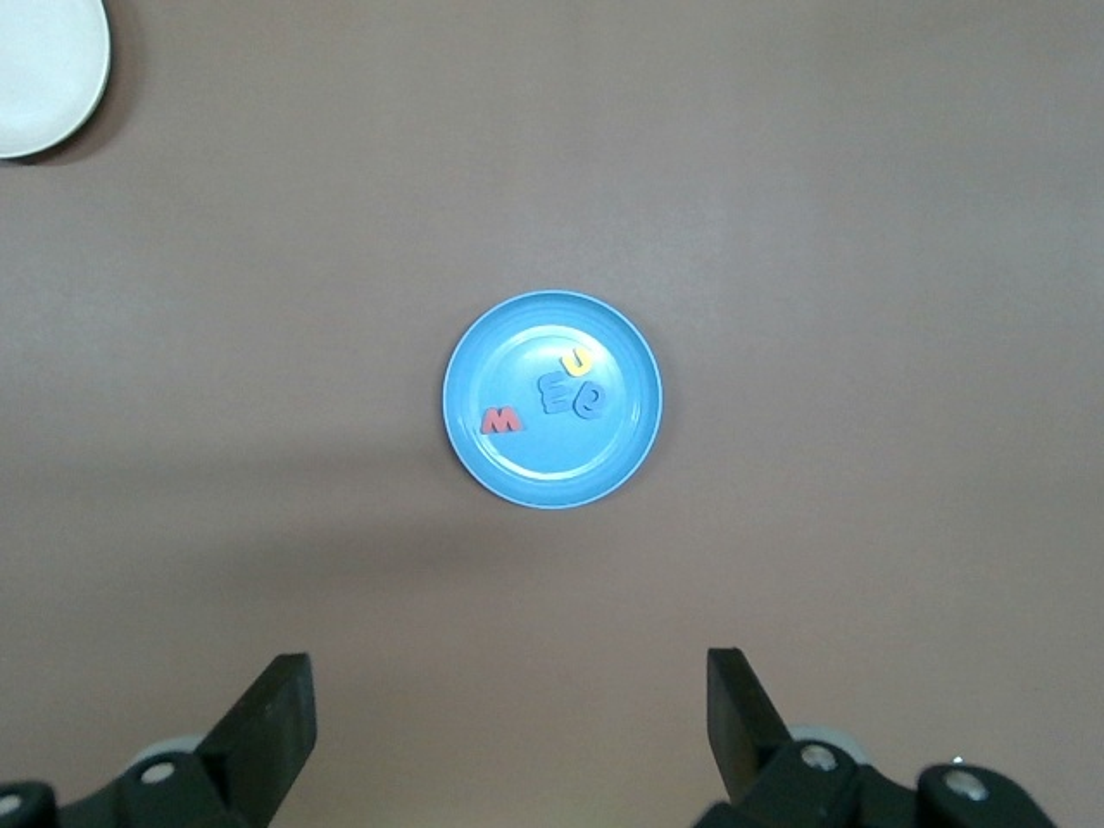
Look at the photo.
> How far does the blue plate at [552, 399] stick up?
19 mm
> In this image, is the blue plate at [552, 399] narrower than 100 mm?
no
